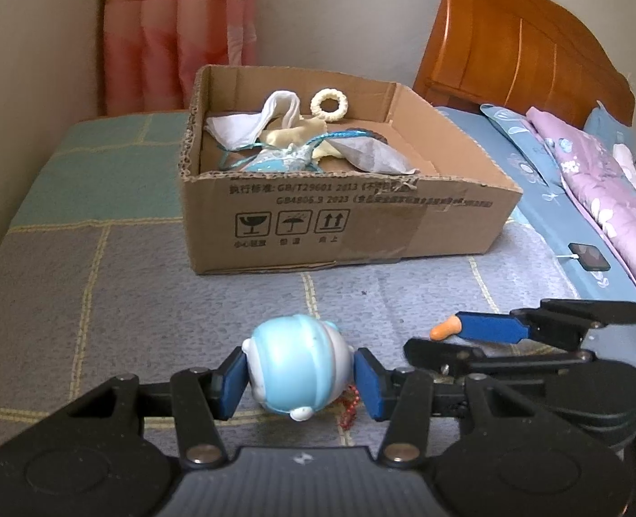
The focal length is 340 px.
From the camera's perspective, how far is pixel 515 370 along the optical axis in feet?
0.424

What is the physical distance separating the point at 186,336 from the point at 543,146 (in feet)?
3.663

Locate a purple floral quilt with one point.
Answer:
[614, 188]

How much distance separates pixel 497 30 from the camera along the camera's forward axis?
86.4cm

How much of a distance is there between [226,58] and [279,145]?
0.472 metres

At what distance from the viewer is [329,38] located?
94.0cm

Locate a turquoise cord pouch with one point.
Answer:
[279,159]

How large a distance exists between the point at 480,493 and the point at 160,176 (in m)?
0.315

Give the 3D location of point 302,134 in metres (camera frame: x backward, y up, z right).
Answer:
(-0.298, 0.116, -0.014)

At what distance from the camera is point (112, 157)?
0.288 metres

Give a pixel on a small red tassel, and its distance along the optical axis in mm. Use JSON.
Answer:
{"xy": [349, 407], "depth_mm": 172}

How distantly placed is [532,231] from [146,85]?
2.260 feet

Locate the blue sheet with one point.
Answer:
(528, 193)

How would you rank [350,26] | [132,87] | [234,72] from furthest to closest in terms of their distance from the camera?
[350,26]
[132,87]
[234,72]

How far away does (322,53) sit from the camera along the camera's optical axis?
0.977 metres

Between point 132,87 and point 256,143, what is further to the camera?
point 132,87

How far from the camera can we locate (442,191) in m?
0.212

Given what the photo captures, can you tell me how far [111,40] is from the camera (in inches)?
17.25

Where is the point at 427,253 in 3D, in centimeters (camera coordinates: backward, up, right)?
(-26.2, 0.5, 8.8)

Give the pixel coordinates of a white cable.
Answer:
[567, 256]

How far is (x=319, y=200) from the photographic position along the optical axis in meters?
0.191

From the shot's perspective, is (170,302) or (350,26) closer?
(170,302)

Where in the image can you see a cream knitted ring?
(329, 104)
